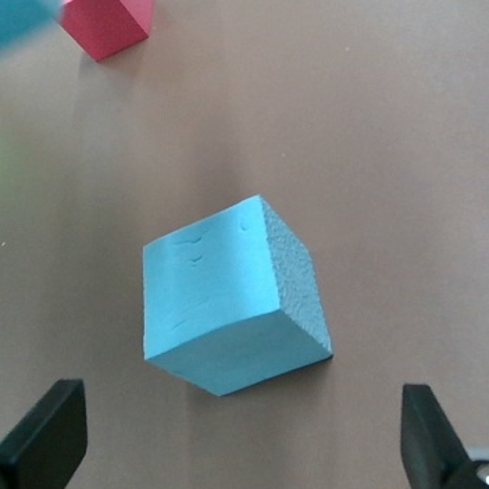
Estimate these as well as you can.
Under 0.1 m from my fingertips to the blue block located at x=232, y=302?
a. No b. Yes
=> b. Yes
